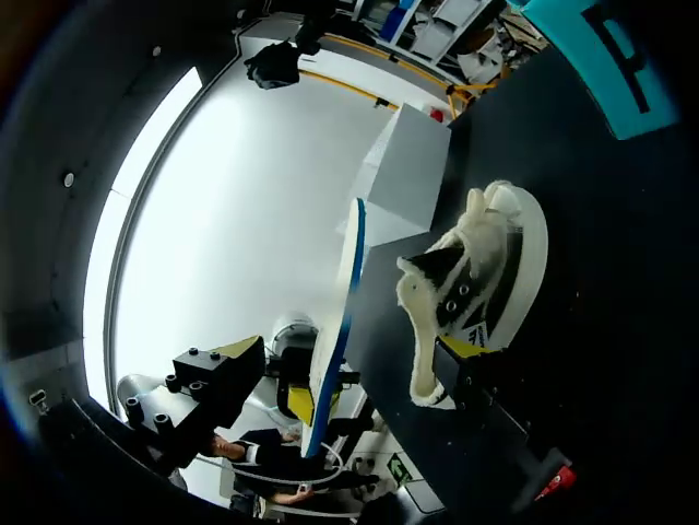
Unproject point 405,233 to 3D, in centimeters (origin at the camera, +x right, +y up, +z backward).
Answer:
(12.9, 5.8, -51.5)

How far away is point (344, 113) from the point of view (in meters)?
1.658

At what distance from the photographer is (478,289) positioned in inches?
6.91

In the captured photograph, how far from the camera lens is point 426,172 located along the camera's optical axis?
447 millimetres

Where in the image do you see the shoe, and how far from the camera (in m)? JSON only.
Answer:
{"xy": [482, 275], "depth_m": 0.177}

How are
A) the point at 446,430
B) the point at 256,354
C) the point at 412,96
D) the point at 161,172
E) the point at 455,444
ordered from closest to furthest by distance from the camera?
the point at 256,354, the point at 455,444, the point at 446,430, the point at 161,172, the point at 412,96

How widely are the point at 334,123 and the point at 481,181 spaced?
1.680 meters

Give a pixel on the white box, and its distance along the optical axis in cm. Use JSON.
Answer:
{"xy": [410, 164], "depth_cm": 43.9}

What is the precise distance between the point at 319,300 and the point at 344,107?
1580 mm

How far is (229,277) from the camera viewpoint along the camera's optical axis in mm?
1471

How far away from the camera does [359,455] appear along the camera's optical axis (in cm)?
145.1

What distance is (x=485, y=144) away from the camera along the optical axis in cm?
32.3

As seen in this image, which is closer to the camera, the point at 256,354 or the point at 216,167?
the point at 256,354

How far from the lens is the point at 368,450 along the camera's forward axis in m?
1.398

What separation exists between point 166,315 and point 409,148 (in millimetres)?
1910

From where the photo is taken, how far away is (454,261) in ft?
0.611

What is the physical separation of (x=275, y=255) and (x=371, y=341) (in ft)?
3.934

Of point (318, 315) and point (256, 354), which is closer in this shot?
point (256, 354)

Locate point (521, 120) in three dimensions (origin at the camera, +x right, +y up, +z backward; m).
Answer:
(0.267, 0.213, -0.233)
